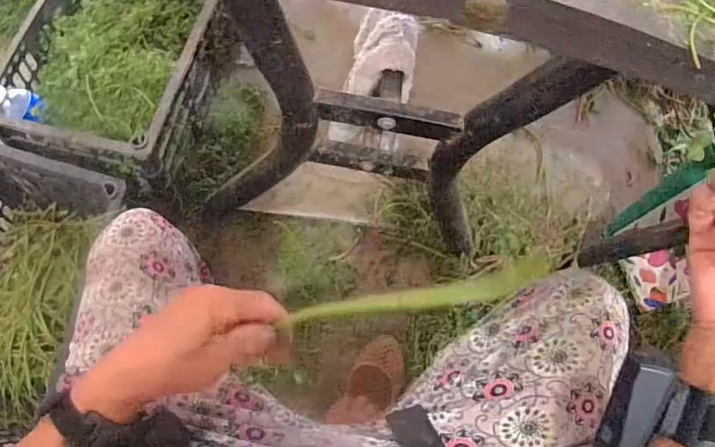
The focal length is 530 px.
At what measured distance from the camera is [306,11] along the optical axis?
114.8 centimetres

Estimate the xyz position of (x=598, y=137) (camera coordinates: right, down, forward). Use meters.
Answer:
(0.606, -0.204, 1.217)

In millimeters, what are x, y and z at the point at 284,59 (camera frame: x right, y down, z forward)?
(-74, -168, 524)

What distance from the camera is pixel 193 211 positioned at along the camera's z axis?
963 millimetres

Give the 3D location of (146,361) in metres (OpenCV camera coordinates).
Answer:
(-0.121, 0.082, 0.284)

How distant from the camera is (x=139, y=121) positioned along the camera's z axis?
764mm

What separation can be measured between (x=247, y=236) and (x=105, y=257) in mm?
518

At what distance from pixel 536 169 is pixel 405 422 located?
2.862 feet

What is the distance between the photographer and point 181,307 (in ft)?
1.02

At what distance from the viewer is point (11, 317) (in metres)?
0.76

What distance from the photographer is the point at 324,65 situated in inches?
47.92

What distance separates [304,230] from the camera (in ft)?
3.30

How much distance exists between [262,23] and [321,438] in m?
0.38

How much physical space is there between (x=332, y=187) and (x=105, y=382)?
2.446 ft

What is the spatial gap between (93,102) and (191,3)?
0.946ft

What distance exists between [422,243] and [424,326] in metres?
0.16

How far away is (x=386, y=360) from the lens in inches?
36.55

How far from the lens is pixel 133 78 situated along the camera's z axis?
74.8 cm
